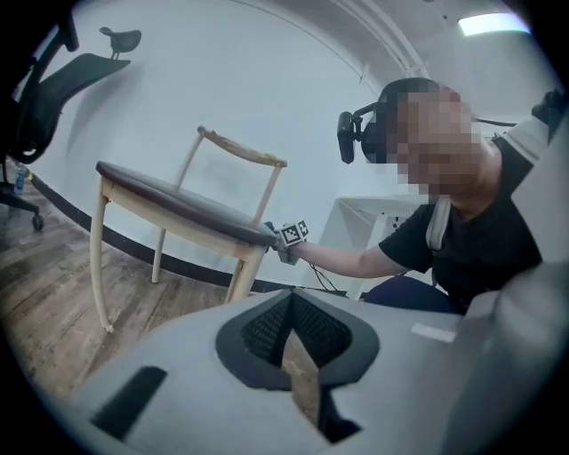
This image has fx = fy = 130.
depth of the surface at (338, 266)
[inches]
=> 15.5 inches
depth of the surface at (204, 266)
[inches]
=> 24.4 inches
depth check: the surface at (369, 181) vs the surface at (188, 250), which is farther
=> The surface at (369, 181)
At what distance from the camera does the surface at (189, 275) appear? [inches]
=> 23.1 inches
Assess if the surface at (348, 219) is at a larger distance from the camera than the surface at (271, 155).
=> Yes
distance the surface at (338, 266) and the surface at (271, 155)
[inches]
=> 19.5 inches
